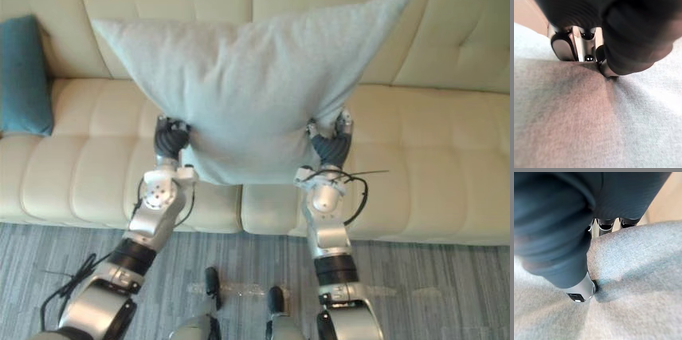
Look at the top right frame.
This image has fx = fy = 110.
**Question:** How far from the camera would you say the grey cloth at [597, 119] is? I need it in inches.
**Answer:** That's 3.7 inches.

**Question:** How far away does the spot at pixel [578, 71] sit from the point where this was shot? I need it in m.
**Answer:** Approximately 0.110 metres.

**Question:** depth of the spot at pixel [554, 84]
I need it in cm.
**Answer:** The depth is 10.4 centimetres.

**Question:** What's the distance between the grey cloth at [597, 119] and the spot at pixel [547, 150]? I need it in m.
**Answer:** Approximately 0.044 metres.

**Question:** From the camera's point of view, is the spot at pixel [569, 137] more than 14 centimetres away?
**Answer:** no

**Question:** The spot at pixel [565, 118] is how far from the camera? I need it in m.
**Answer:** 0.090 metres, roughly.

